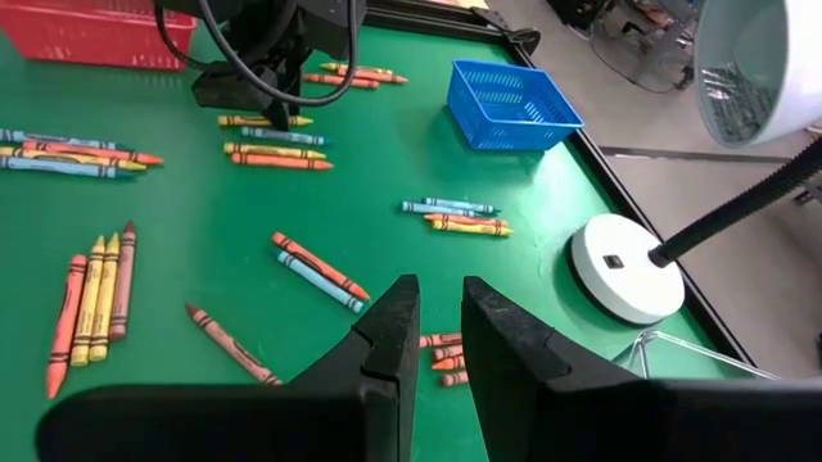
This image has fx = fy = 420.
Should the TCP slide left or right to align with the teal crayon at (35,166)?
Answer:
left
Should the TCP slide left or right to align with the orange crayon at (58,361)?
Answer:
left
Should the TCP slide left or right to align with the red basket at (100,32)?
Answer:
left
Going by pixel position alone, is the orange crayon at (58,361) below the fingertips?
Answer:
yes
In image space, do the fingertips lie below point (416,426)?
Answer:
no
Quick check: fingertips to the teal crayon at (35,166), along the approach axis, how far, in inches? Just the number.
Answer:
8.2
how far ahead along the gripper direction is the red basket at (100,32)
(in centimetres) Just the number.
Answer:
30.2
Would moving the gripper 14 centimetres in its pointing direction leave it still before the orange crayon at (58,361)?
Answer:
no
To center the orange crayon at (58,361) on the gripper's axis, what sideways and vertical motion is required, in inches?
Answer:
left: 8.5 / down: 4.1
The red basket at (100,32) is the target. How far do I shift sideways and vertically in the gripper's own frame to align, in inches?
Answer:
left: 11.0 / up: 3.5
